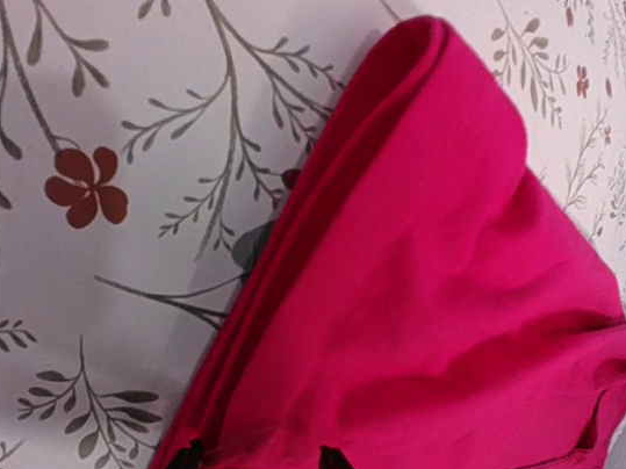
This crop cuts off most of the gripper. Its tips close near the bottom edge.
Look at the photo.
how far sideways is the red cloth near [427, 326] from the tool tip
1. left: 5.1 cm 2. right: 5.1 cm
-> 2.
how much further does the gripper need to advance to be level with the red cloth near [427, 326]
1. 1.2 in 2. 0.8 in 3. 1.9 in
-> 1.
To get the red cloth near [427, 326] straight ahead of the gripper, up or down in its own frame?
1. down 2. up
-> 2.
